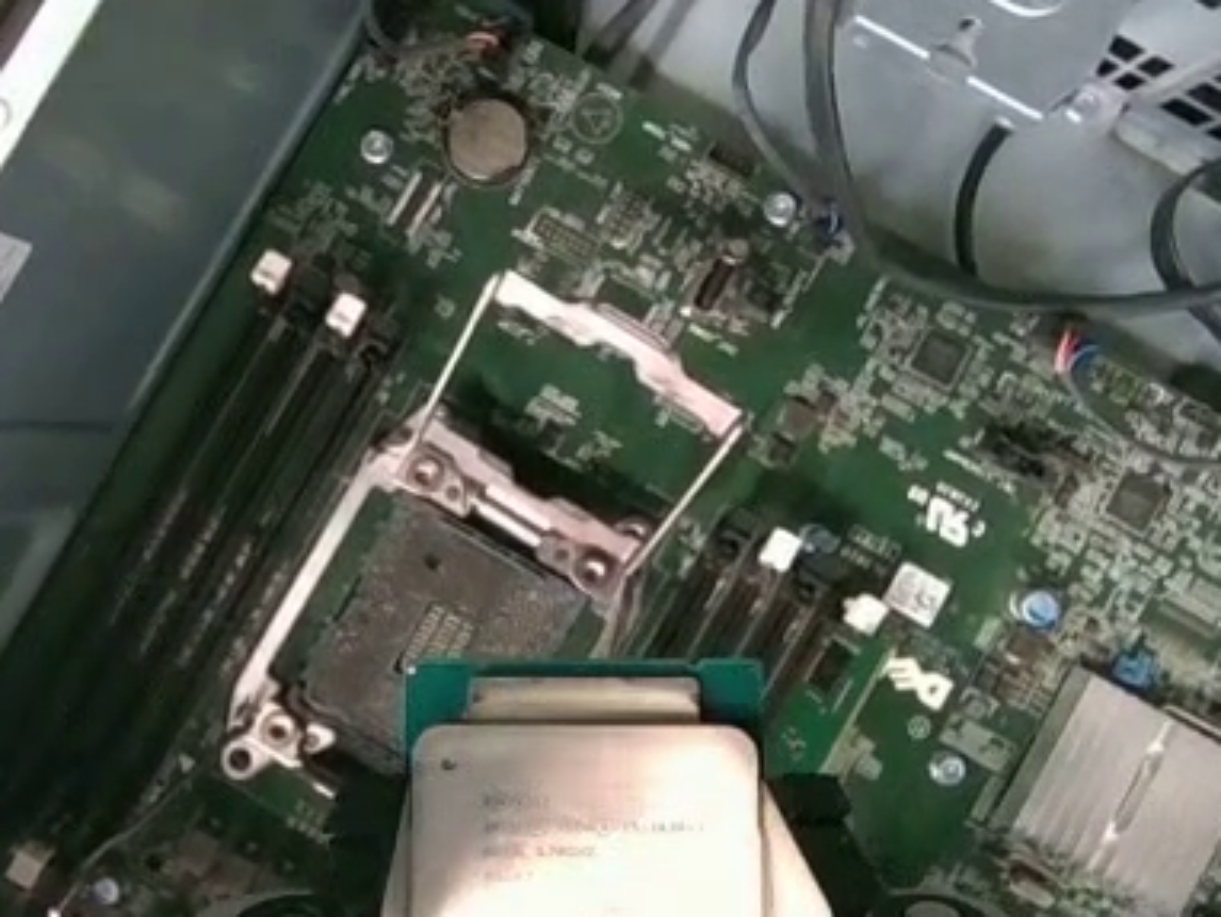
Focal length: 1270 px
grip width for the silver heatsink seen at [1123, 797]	4.7 cm.
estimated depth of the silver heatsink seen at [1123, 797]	29.3 cm.
